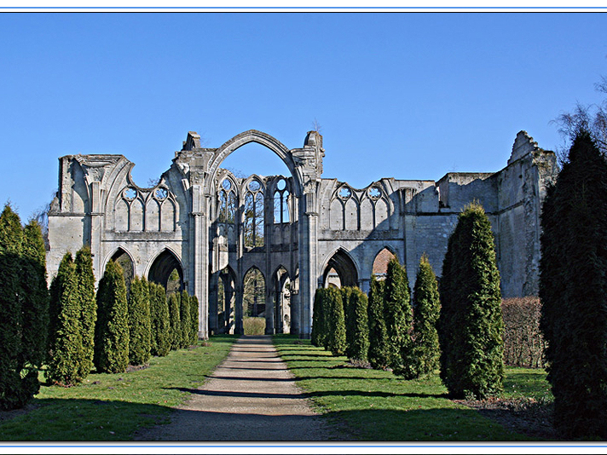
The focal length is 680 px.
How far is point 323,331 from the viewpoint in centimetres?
3191

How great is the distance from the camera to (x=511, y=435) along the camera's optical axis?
357 inches

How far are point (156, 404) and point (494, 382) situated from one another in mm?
6342

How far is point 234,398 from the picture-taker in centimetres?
1428

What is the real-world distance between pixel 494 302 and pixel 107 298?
36.0 ft

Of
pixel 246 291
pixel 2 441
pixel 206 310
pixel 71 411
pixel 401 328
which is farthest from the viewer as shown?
pixel 246 291

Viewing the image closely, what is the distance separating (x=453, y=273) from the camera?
1416 centimetres

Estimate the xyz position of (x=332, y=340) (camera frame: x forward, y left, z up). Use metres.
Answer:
(28.40, -1.19, -4.70)

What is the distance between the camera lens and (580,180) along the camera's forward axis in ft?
31.3

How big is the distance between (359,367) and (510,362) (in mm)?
5030

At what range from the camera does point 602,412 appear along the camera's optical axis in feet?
28.7

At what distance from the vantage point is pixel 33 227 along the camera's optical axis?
13507mm

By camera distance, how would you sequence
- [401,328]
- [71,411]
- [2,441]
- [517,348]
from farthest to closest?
[517,348]
[401,328]
[71,411]
[2,441]

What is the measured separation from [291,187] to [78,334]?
2907 cm

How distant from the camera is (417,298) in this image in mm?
16951

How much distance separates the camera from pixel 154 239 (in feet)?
133

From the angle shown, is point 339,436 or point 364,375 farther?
point 364,375

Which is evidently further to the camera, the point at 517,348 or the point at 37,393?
the point at 517,348

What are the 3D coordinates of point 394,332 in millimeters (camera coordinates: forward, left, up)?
(18210, -2417, -2804)

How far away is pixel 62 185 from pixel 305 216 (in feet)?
48.1

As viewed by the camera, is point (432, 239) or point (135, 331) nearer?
point (135, 331)

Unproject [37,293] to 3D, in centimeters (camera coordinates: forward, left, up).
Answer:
(1286, 503, -125)

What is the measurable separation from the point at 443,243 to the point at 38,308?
31.1 metres
